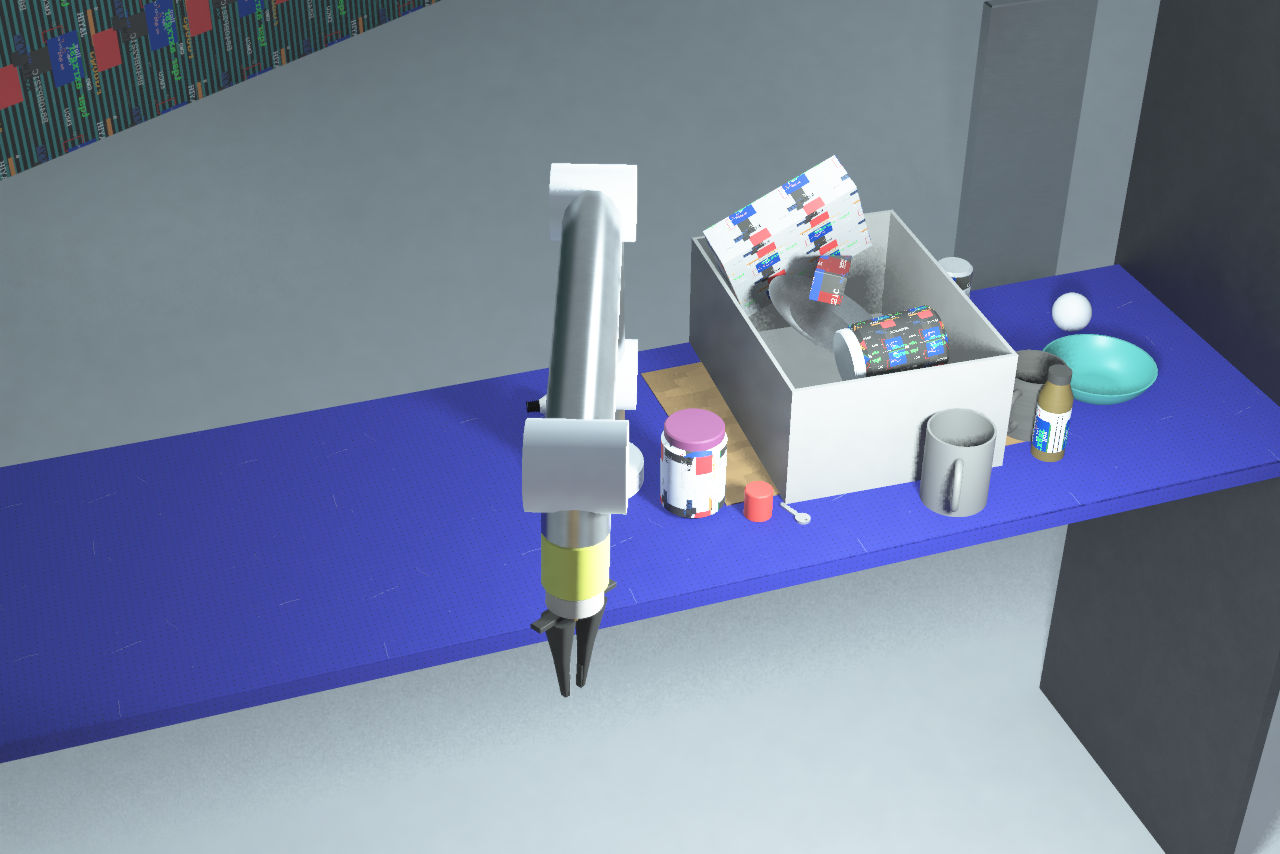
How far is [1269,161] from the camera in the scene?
7.881 feet

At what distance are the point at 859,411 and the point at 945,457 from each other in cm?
11.9

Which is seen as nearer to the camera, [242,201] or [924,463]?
[924,463]

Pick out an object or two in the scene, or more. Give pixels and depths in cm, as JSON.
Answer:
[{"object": "box", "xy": [830, 279], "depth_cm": 234.4}, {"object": "ball", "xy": [1072, 312], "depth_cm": 259.9}]

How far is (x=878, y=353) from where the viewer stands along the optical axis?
7.414 ft

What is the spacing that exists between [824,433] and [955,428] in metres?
0.178

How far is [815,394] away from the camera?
7.248 ft

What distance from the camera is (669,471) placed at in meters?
2.232

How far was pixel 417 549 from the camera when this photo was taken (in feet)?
7.269

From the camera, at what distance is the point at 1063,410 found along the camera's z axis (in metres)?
2.326

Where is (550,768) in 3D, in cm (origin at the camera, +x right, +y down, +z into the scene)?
(-15.5, 59.1, 314.7)

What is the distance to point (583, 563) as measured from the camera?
5.592 feet

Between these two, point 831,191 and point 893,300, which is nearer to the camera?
point 831,191

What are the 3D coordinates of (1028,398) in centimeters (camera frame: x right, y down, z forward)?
(50.6, -3.7, 236.9)

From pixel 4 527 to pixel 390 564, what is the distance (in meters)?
0.490

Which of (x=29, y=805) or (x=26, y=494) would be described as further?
(x=29, y=805)

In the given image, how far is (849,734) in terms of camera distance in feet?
10.560

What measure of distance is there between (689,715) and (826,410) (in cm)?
116.8
